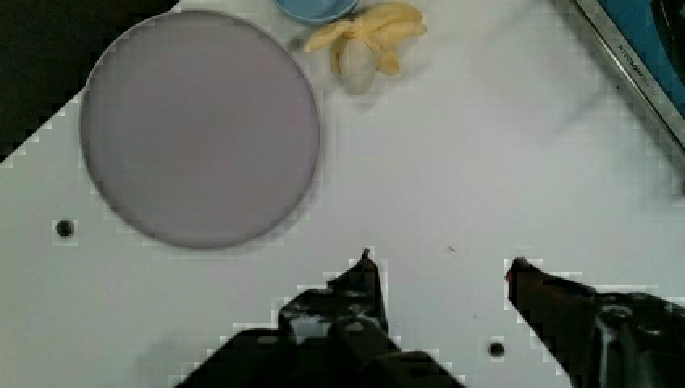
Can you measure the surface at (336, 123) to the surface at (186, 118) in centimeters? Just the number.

15.8

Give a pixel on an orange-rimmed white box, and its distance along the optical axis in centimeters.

No orange-rimmed white box visible

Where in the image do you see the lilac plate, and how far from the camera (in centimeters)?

(201, 126), 51.9 cm

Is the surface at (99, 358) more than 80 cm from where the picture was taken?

No

